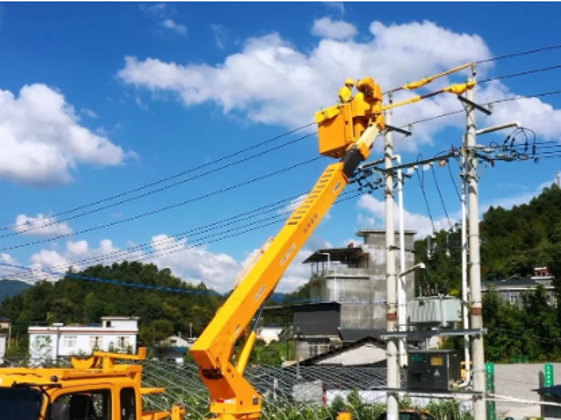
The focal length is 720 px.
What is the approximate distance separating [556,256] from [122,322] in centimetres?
4176

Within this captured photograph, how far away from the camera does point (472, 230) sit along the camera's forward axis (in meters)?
15.0

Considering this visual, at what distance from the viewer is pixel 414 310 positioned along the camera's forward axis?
15.3 metres

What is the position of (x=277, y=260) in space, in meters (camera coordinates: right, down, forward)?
(-0.05, 0.82, 11.70)

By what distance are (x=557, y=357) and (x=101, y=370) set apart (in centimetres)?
5246

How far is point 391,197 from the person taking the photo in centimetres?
1821

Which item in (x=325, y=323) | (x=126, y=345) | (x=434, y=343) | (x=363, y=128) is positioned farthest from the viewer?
(x=126, y=345)

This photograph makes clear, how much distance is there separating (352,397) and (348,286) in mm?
29867

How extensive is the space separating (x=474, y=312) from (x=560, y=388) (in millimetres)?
12034

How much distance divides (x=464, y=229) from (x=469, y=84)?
3359mm

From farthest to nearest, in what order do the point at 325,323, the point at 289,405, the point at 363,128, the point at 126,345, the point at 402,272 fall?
the point at 126,345 → the point at 325,323 → the point at 289,405 → the point at 402,272 → the point at 363,128

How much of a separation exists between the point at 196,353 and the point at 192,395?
15.1 metres

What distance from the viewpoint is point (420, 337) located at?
15241mm

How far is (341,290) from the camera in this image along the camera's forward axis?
57247 millimetres

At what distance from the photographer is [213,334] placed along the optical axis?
10.6 metres

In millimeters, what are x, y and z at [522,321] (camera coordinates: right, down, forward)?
(19587, 9010, 56951)

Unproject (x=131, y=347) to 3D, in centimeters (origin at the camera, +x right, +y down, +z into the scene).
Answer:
(-1323, 1231, 6467)

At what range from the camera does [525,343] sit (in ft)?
182

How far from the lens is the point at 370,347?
4313 cm

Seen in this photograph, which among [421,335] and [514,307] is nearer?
[421,335]

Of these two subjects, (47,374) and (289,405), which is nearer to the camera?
(47,374)

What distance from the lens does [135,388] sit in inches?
362

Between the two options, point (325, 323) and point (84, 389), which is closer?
point (84, 389)
